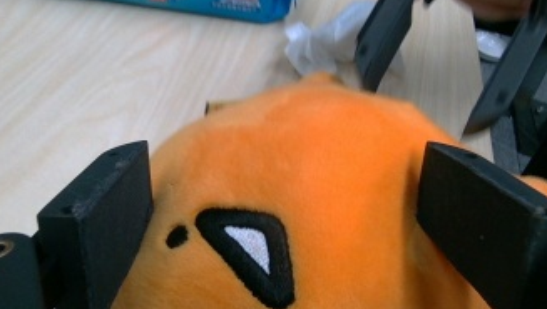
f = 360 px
* **camera depth of the surface at column 81, row 291:** 0.06m
* **the surface at column 61, row 172 depth:** 0.19m
* **the surface at column 472, row 194 ↔ the surface at column 57, row 60 distance:** 0.25m
* **measured depth of the surface at column 0, row 10:** 0.25m
* **the surface at column 51, row 82 camera distance:** 0.22m
* **Euclidean the surface at column 61, row 172–the surface at column 51, row 74:** 0.08m
* **estimated depth of the surface at column 57, row 60:** 0.23m
* **line length the surface at column 51, row 82 to the surface at column 0, row 10:** 0.09m
